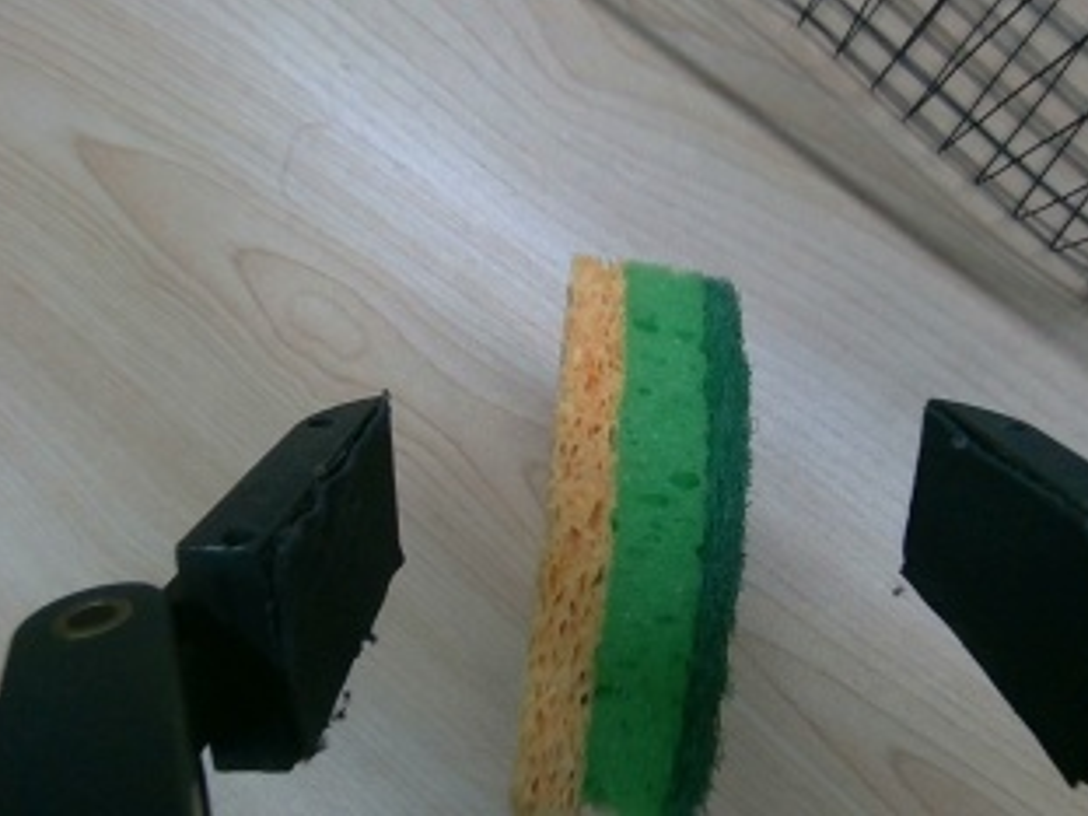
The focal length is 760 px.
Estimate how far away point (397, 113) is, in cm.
20.8
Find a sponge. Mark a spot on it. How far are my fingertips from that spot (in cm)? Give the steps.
Where the fingertips would meet: at (646, 453), depth ≈ 11.2 cm
Sponge: at (641, 565), depth ≈ 9.7 cm
Ahead = object depth - fingertip depth = 9.7 - 11.2 = -1.5 cm
Right of the fingertips ≈ -0.2 cm
Down from the fingertips ≈ 1.3 cm
Distance = √(ahead² + right² + down²) = √((-1.5)² + (-0.2)² + 1.3²) = 2.0 cm
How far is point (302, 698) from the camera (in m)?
0.07
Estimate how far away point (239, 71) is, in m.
0.21
